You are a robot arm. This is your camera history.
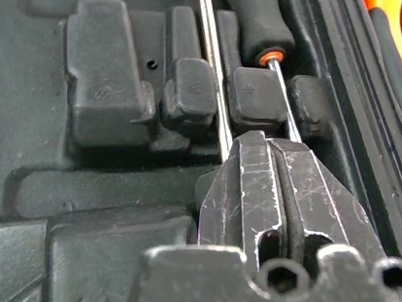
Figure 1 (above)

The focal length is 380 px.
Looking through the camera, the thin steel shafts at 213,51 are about 13.0 cm away.
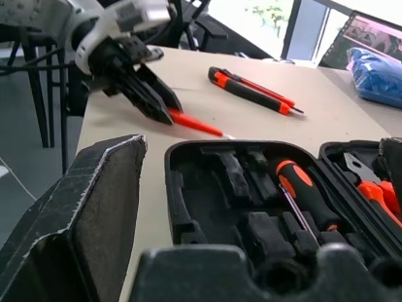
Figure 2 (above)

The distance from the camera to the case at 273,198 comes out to 31.4 cm.
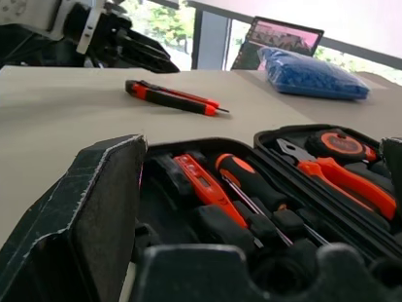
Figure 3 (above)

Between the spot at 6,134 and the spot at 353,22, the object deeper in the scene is the spot at 353,22.
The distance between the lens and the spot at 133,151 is 9.6 cm.
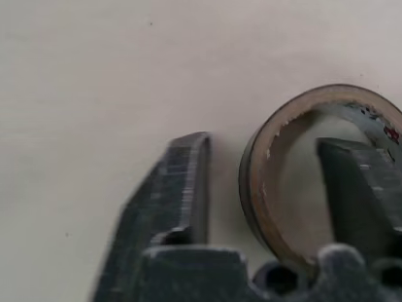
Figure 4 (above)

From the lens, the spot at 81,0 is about 11.1 cm away.
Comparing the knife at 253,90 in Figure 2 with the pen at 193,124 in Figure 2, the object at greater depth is the knife.
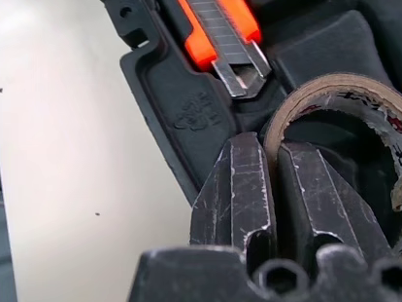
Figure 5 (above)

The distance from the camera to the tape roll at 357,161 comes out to 11.2 cm.
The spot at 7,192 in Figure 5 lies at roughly 16.9 cm from the camera.
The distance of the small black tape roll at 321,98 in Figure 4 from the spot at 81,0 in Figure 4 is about 7.3 cm.
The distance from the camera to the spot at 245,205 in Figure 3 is 29.0 cm.
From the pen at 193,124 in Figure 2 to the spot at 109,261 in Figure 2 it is 34.2 cm.
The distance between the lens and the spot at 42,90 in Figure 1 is 12.4 cm.
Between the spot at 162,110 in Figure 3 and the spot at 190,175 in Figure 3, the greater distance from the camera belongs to the spot at 162,110 in Figure 3.
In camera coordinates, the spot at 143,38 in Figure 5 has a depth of 14.7 cm.
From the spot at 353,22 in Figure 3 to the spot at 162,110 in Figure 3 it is 73.3 cm.
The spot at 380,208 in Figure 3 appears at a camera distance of 29.2 cm.
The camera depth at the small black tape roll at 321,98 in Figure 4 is 10.1 cm.
